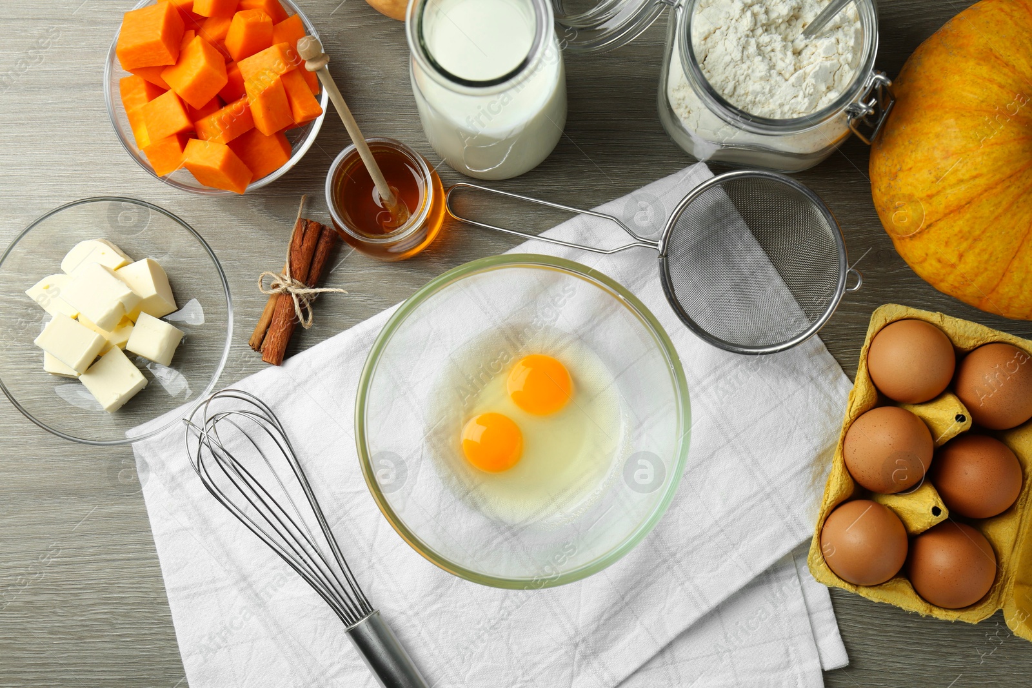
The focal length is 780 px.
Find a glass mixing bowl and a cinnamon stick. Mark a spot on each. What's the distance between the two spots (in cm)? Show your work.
Glass mixing bowl: pixel (451, 383), depth ≈ 39.7 cm
Cinnamon stick: pixel (273, 298), depth ≈ 41.8 cm
Difference in the image plane ≈ 10.7 cm
Depth difference = 41.8 - 39.7 = 2.1 cm
Total distance = √(difference in the image plane² + depth difference²) = √(10.7² + 2.1²) = 10.9 cm
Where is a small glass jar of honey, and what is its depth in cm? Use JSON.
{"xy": [371, 208], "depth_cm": 42.1}
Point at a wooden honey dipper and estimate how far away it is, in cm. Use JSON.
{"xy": [351, 125], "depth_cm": 35.8}
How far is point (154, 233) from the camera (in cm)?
42.5
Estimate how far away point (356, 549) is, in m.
0.412
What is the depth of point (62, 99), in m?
0.435
